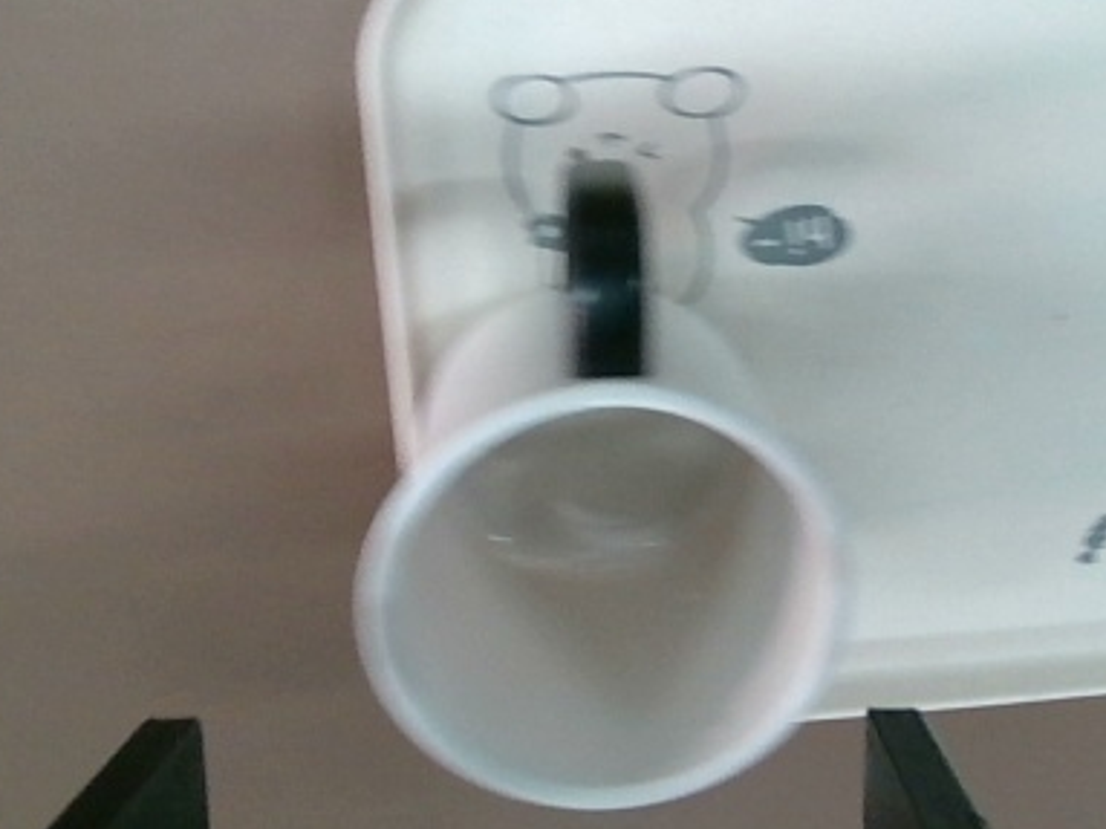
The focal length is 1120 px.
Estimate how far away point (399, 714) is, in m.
0.222
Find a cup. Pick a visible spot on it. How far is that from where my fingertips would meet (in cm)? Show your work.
Where the fingertips would meet: pixel (542, 739), depth: about 16.4 cm
Cup: pixel (599, 599), depth: about 29.8 cm
Forward = object depth - fingertip depth = 29.8 - 16.4 = 13.4 cm
Right of the fingertips: about 0.7 cm
Down from the fingertips: about 1.3 cm
Total distance = sqrt(forward^2 + right^2 + down^2) = sqrt(13.4^2 + 0.7^2 + 1.3^2) = 13.5 cm
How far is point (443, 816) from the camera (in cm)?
33.5
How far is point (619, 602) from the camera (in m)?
0.295
